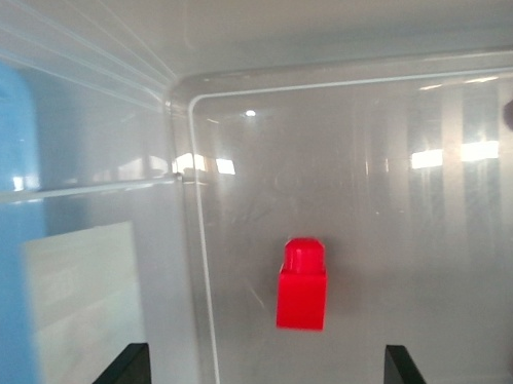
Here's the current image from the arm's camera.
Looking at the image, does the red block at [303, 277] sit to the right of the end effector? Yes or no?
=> yes
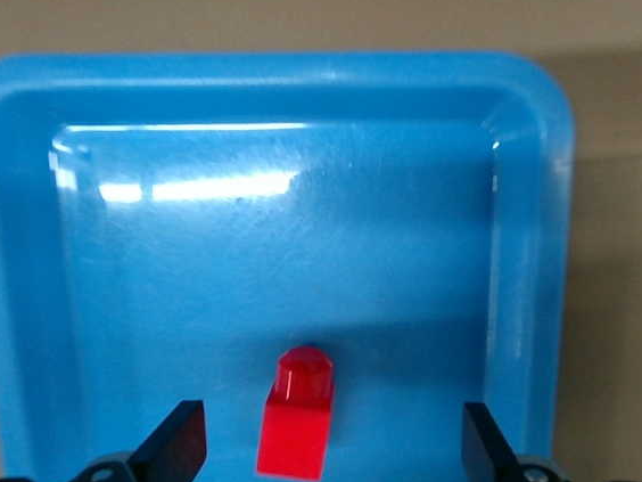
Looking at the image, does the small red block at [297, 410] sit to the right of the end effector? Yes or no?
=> no
